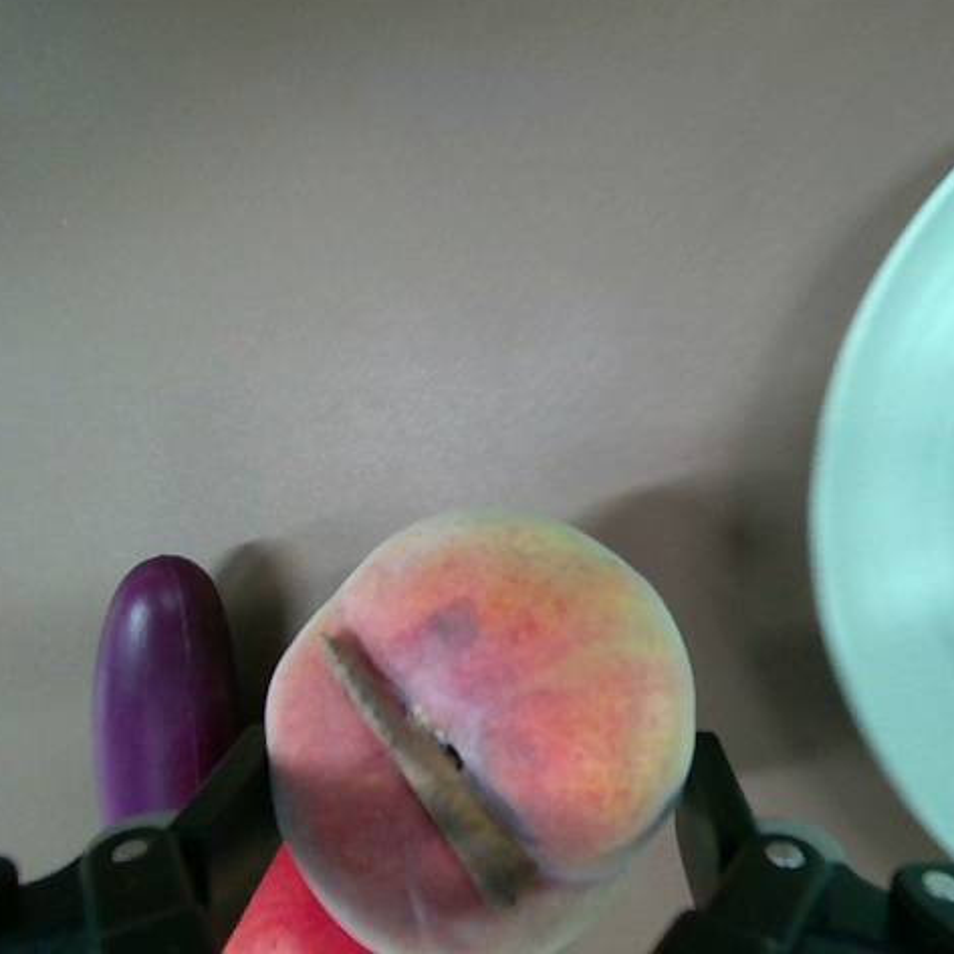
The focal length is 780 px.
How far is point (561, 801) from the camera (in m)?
0.116
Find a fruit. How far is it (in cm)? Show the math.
Location: (519, 642)
Edge pixels: (309, 622), (634, 852)
Size in pixels = sqrt((634 - 309)^2 + (852 - 622)^2) = 398 px
Physical size ≈ 6.7 cm
Distance = focal length * physical size / size in pixels = 780 * 6.7 / 398 = 13.1 cm
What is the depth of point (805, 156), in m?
0.204
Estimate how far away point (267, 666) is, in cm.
25.1
